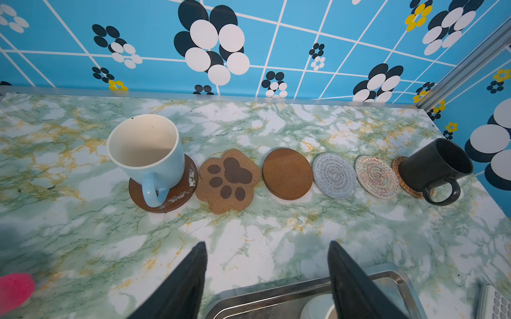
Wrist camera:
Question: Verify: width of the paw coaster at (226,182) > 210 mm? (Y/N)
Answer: N

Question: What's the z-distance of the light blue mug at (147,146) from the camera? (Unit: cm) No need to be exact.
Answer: 29 cm

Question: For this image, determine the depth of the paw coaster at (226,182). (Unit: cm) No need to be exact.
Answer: 35 cm

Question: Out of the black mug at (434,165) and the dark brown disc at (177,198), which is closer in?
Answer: the dark brown disc

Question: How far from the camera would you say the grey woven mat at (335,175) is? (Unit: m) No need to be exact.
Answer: 0.40 m

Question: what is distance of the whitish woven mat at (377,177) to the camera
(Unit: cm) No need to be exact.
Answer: 42 cm

